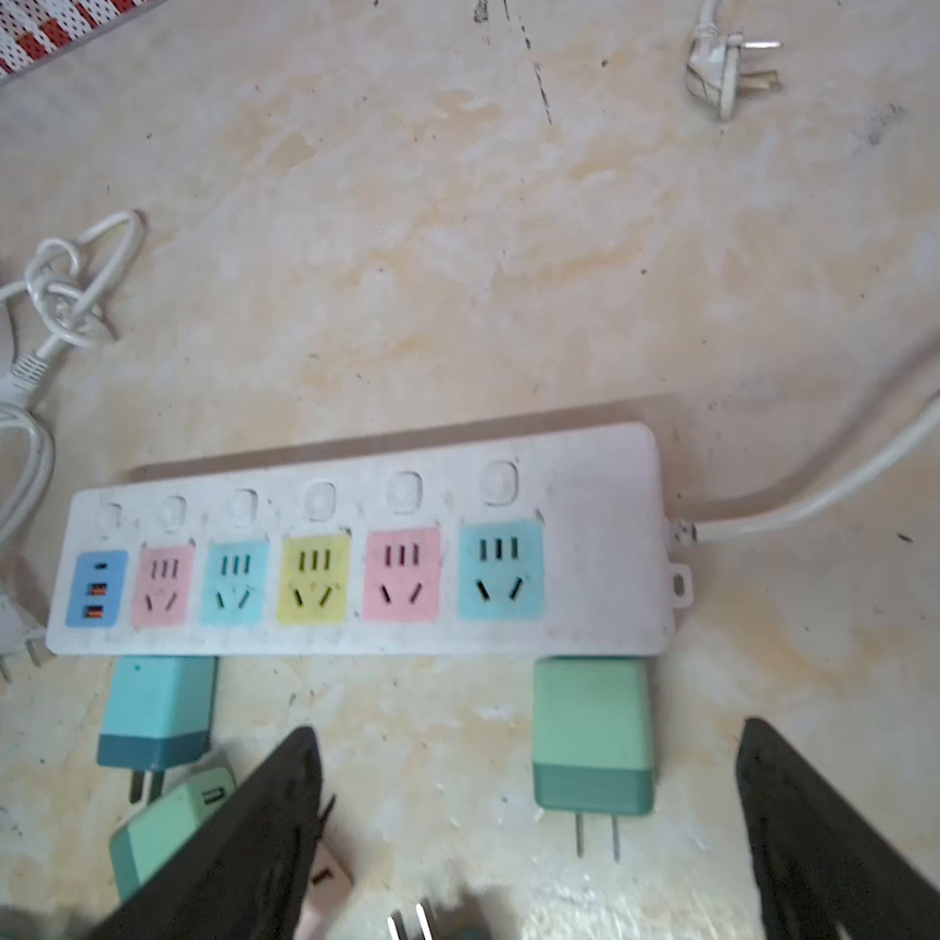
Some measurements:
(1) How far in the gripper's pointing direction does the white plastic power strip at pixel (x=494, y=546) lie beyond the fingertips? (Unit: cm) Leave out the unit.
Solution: 10.7
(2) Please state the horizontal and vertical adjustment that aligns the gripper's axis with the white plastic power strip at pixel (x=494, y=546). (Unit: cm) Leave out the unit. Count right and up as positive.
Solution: -1.1, -3.1
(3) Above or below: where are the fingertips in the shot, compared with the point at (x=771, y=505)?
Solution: below
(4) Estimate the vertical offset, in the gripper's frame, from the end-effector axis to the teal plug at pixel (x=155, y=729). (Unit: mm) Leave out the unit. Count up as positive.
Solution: -115
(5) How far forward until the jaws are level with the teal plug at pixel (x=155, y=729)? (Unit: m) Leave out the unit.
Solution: 0.095
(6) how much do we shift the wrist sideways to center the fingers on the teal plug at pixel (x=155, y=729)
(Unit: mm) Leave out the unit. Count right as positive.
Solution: -163
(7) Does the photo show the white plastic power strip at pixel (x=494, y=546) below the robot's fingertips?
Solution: no
